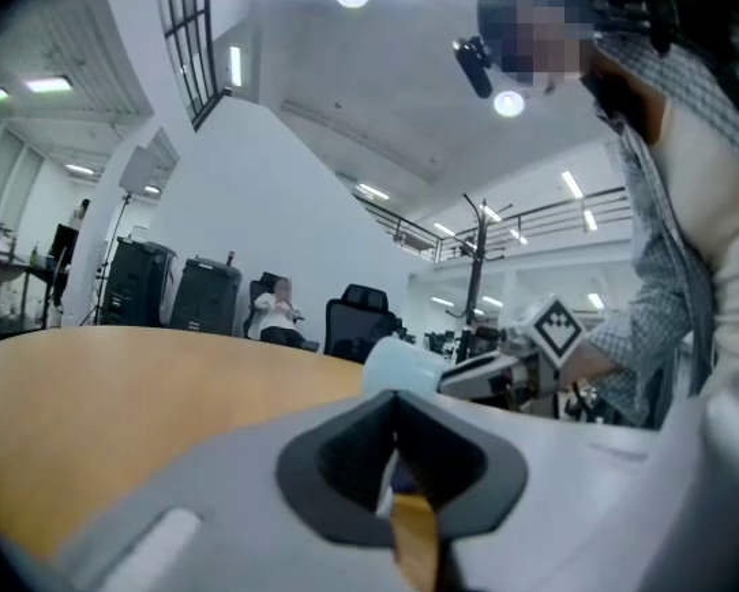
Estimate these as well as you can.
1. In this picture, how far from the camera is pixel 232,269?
181 cm
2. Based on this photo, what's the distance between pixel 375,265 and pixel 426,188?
435 cm
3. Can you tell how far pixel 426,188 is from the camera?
583 cm
